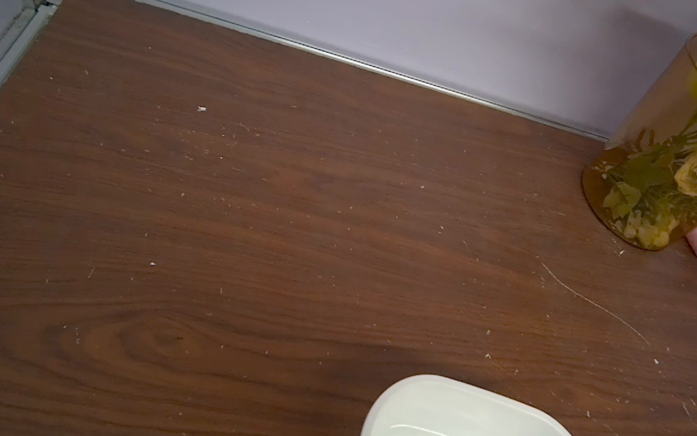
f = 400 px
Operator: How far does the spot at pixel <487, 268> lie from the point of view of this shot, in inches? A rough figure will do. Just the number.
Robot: 16
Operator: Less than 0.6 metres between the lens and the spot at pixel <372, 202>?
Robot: Yes
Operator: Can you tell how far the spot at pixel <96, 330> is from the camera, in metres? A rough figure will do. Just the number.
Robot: 0.30
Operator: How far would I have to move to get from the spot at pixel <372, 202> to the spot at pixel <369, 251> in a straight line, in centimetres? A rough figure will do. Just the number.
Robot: 6
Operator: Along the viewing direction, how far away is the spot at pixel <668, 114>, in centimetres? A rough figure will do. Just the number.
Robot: 41
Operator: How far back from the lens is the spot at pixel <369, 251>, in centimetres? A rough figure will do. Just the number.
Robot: 38
